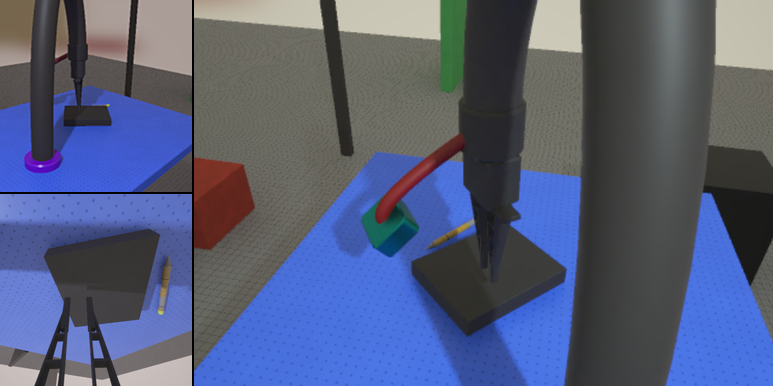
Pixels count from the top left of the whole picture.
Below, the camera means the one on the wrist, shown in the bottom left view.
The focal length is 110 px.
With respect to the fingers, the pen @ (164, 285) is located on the right.
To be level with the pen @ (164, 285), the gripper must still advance 3.9 cm.
